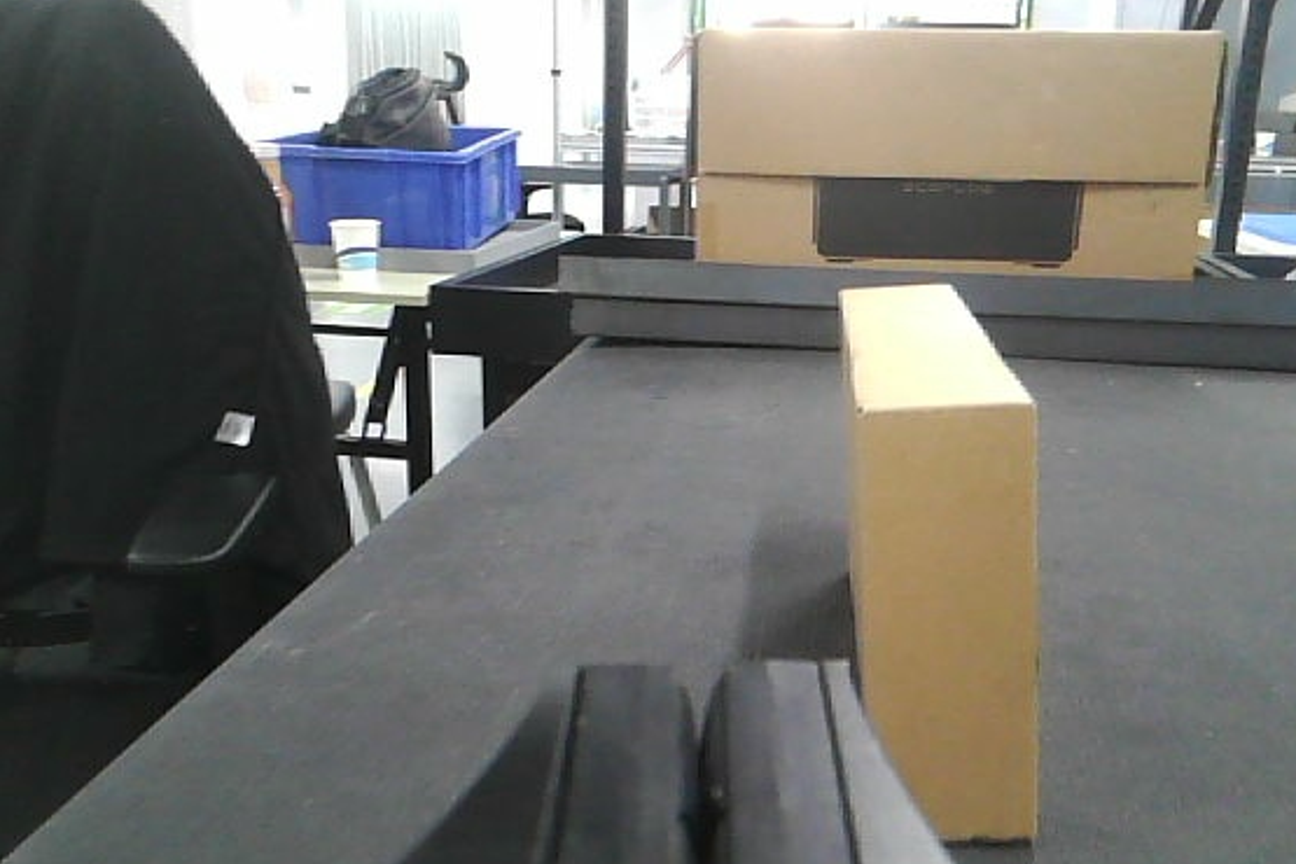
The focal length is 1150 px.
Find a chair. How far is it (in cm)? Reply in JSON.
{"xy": [122, 321], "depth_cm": 108.6}
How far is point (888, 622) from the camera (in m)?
0.37
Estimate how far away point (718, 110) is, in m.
1.07
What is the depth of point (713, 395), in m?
0.95
